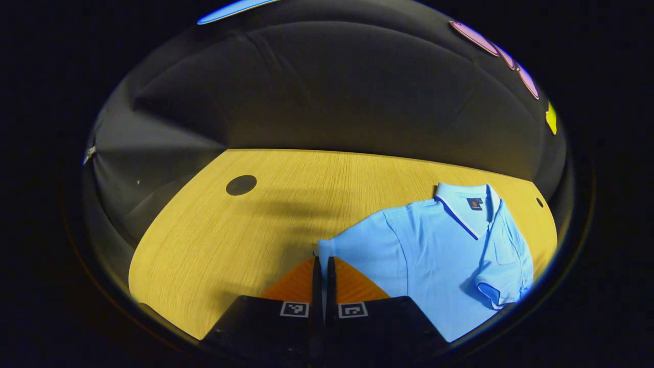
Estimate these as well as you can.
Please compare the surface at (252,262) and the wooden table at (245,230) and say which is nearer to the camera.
surface at (252,262)
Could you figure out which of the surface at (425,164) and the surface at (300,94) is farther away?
surface at (425,164)
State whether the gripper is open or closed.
The gripper looks closed or nearly closed.
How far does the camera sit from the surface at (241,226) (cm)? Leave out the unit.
18.6
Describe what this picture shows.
A wide-angle wrist or gripper camera view shows a light blue collared shirt lying on a wooden table, with dark fabric-like material behind it and the gripper's fingers at the bottom.
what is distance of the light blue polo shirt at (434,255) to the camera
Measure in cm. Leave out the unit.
14.8
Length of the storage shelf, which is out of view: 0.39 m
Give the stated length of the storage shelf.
0.39 m
